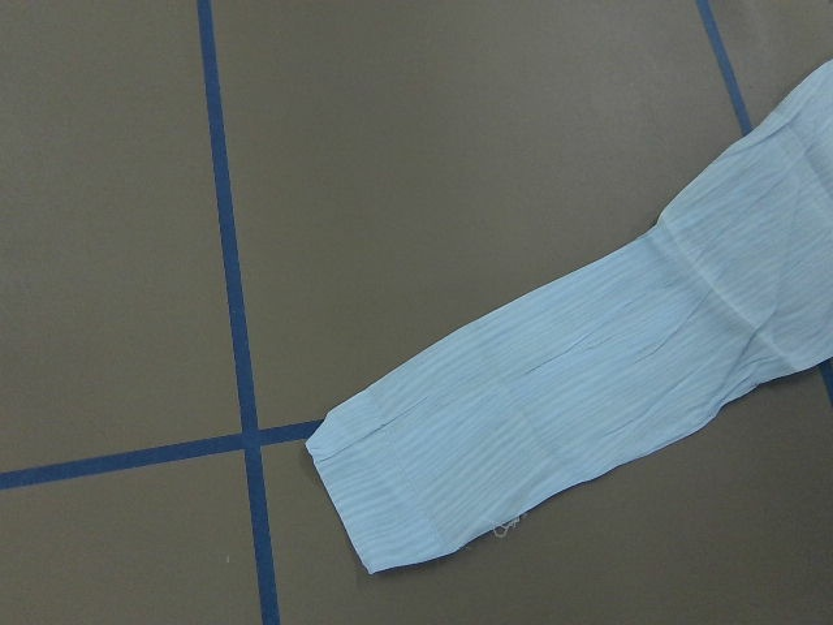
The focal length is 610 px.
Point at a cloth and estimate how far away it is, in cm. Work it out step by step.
Pixel: (617, 358)
Opposite edges: (571, 274), (684, 435)
Apparent size = sqrt((684 - 571)^2 + (435 - 274)^2) = 197 px
True size: about 13.2 cm
Depth = focal length * true size / apparent size = 610 * 13.2 / 197 = 40.9 cm
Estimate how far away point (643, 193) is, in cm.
45.1
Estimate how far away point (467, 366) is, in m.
0.40
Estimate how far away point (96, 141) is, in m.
0.42
